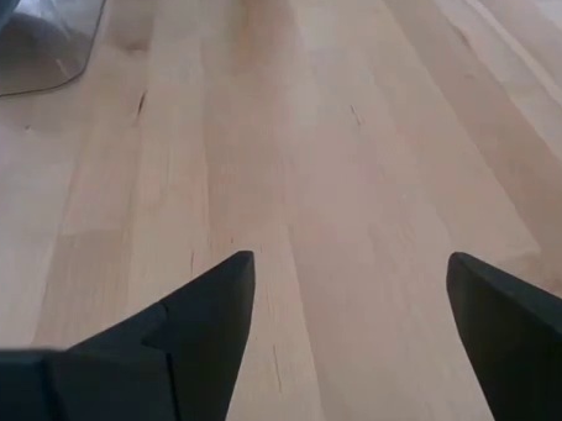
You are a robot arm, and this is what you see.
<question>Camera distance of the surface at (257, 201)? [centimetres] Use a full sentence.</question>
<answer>Relative to the camera, the surface at (257, 201) sits at a depth of 25.8 centimetres.</answer>
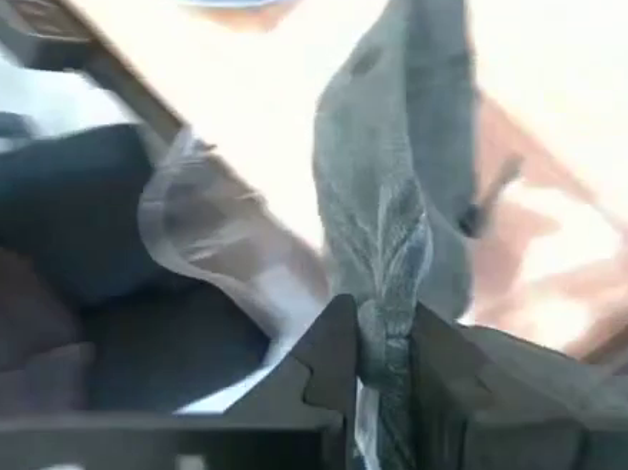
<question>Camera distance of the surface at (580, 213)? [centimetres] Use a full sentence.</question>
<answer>Relative to the camera, the surface at (580, 213) sits at a depth of 26.4 centimetres.</answer>
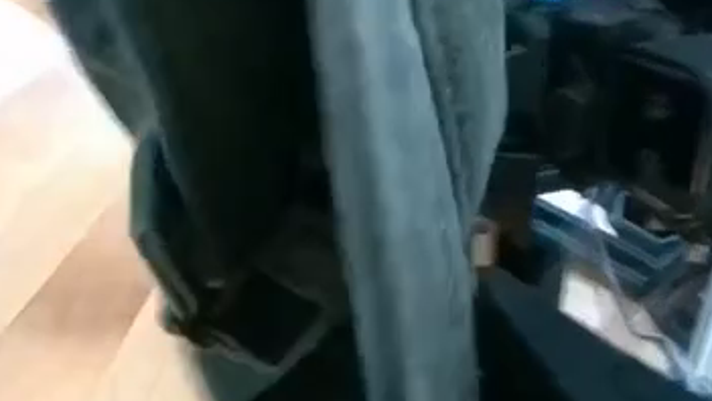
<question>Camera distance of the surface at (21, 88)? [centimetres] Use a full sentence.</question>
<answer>Relative to the camera, the surface at (21, 88) sits at a depth of 43.1 centimetres.</answer>
